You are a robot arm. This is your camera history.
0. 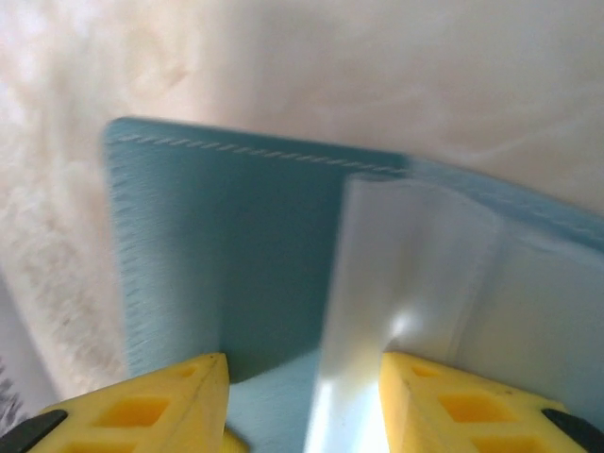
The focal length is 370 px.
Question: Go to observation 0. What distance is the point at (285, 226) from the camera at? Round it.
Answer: 3 inches, roughly.

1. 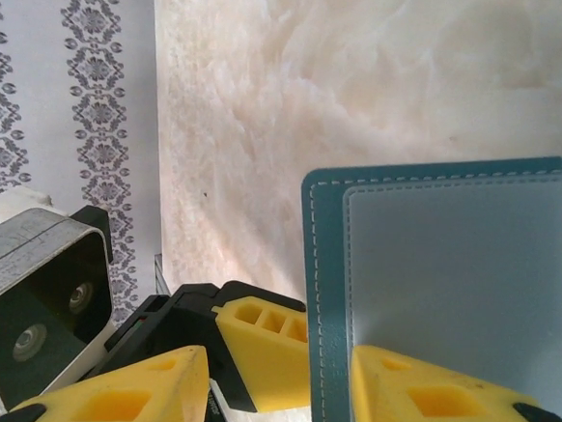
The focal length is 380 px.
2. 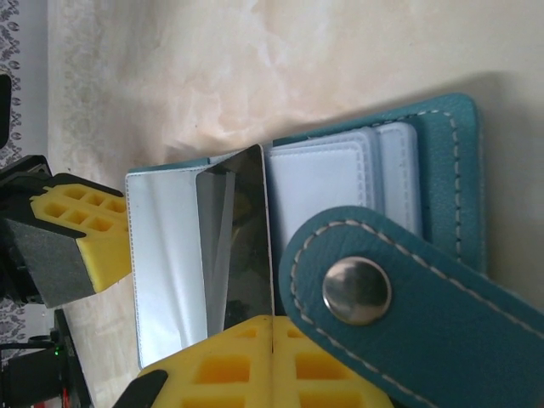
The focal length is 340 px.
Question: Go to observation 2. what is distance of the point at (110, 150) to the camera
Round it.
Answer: It's about 11 inches away.

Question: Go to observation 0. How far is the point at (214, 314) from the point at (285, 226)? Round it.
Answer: 1 inch or so.

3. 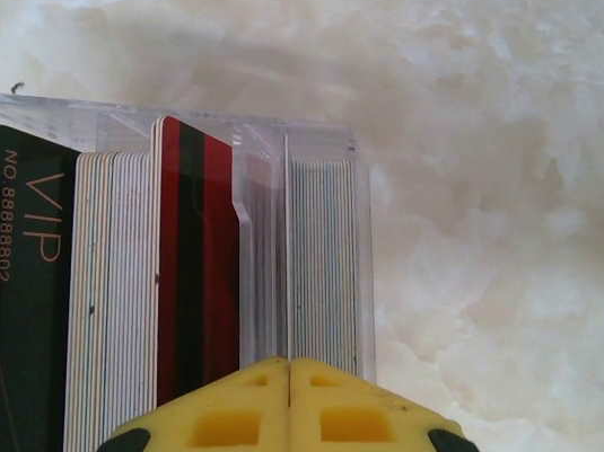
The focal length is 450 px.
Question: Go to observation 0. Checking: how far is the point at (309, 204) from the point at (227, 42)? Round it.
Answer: Around 2 inches.

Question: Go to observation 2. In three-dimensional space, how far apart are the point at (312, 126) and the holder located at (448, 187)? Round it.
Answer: About 2 inches.

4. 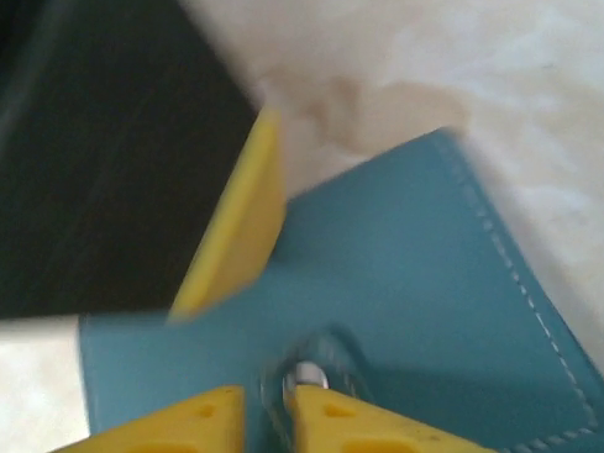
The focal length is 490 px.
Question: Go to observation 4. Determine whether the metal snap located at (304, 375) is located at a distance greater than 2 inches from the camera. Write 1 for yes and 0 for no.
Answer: 1

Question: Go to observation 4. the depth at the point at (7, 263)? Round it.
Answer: Depth: 2 inches.

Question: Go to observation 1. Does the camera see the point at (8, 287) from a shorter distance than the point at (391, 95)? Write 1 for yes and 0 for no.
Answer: 1

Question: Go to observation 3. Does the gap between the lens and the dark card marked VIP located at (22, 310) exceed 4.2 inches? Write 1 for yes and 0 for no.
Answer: 0

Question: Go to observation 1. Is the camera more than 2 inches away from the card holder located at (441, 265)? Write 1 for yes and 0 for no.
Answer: 1

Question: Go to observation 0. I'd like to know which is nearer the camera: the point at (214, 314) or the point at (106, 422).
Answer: The point at (106, 422), it seems.

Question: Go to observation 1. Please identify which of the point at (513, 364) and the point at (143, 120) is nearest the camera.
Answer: The point at (513, 364) is nearer.

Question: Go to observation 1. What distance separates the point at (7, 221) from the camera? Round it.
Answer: The point at (7, 221) sits about 4 inches away.

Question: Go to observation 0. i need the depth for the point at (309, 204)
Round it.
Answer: Depth: 3 inches.

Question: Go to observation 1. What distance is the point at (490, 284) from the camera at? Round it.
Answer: It's 3 inches away.

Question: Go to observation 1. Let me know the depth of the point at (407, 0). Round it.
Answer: About 5 inches.

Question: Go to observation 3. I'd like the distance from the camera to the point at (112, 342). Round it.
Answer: Depth: 3 inches.

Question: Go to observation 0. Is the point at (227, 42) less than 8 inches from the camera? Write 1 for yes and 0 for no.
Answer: 1

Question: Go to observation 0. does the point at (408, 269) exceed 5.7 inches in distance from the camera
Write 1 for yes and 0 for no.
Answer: 0

